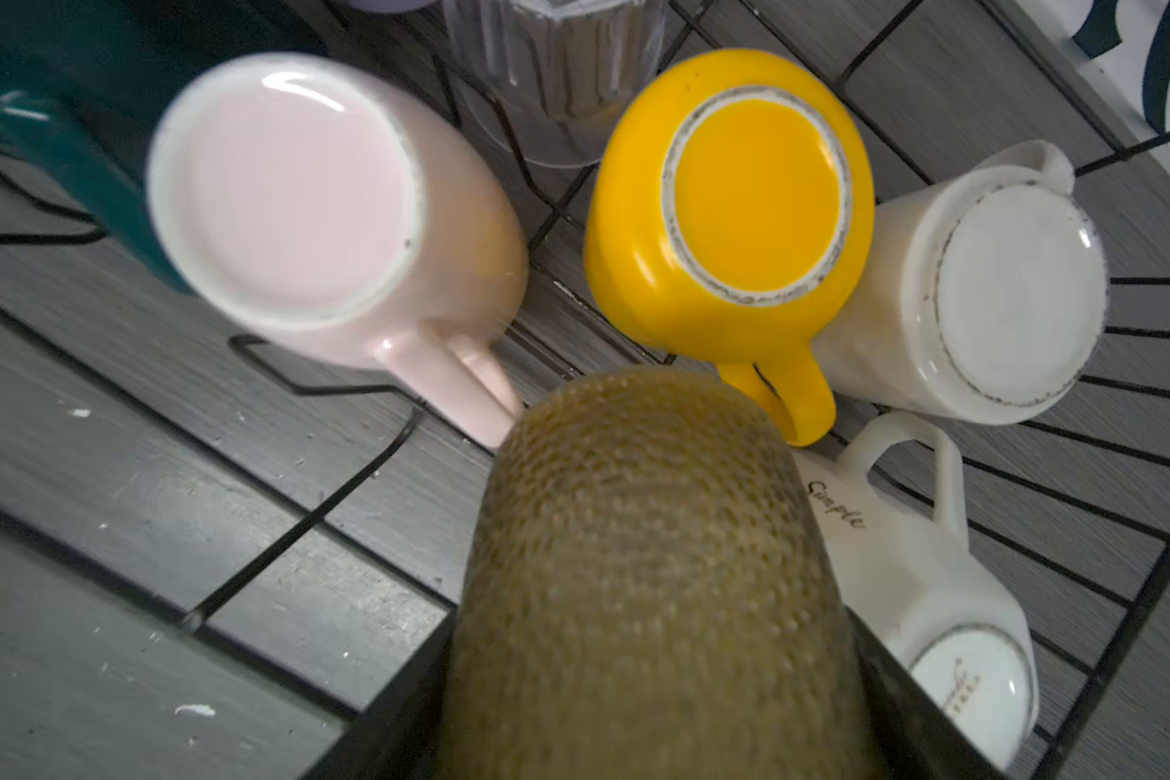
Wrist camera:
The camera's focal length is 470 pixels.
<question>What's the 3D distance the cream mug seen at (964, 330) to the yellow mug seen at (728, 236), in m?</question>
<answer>About 0.091 m, straight-line.</answer>
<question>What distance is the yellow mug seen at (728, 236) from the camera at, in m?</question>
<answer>Roughly 0.121 m from the viewpoint.</answer>
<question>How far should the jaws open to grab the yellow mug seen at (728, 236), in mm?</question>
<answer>Probably around 77 mm.</answer>
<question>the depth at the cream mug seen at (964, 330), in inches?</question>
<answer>It's roughly 6.0 in from the lens.</answer>
